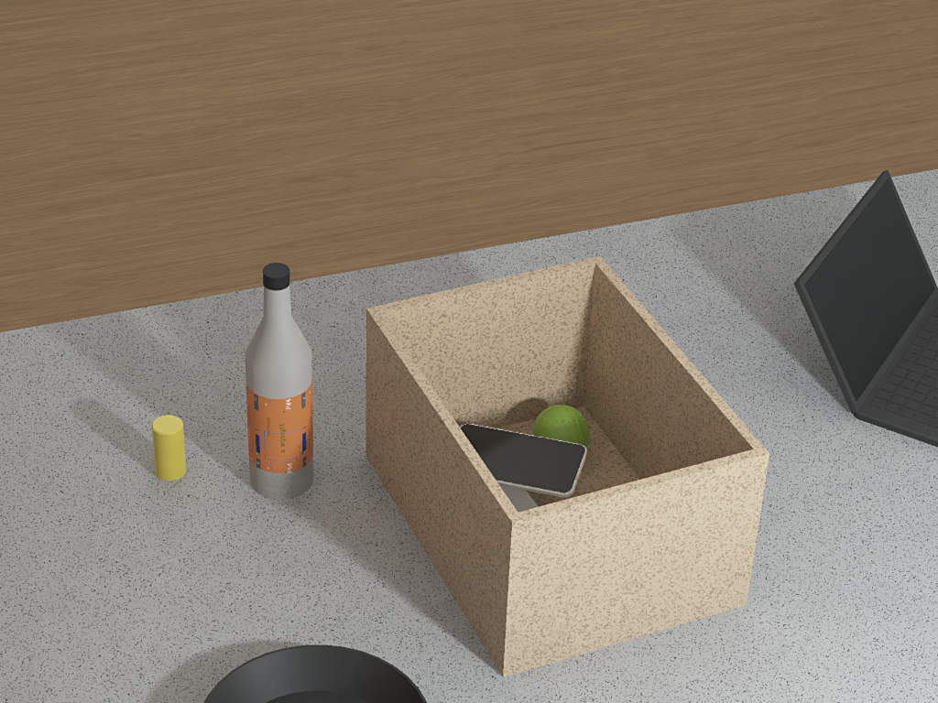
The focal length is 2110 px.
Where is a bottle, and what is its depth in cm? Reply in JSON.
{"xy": [279, 395], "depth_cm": 239.2}
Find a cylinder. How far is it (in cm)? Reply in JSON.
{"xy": [169, 448], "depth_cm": 247.4}
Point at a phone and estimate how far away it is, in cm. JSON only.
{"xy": [528, 459], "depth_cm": 246.9}
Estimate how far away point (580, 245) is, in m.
2.938
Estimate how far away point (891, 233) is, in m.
2.775
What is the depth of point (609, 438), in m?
2.588
